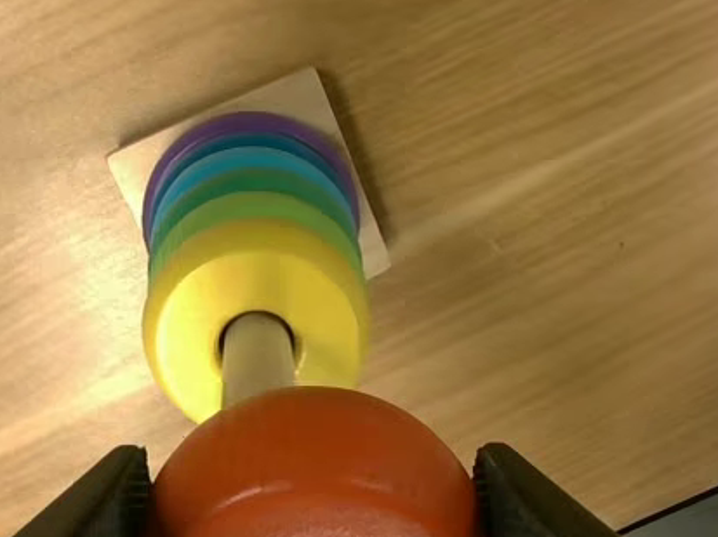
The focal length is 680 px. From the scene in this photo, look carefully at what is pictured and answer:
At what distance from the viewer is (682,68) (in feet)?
0.925

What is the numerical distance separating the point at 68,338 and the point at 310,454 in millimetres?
230

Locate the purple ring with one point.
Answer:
[197,139]

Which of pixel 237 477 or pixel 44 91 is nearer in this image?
pixel 237 477

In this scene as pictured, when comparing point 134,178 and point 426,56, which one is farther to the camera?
point 426,56

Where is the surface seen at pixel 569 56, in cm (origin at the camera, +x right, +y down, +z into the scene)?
(8.3, -8.4, 27.3)

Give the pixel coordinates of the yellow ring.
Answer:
[176, 318]

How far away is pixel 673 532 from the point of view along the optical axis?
376mm

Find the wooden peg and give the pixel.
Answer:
[256,357]

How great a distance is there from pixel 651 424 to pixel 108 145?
10.87 inches

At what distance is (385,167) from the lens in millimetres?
276

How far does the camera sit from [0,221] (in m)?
0.260

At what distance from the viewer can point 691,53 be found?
0.919 ft

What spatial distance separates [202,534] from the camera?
7.8 cm

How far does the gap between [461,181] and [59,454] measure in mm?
212

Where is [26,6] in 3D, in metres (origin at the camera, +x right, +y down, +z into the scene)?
(-0.122, -0.097, 0.236)

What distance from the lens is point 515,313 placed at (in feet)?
1.005

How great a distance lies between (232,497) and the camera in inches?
3.10

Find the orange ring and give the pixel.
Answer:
[306, 463]

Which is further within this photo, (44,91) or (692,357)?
(692,357)

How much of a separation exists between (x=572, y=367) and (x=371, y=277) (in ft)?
0.363
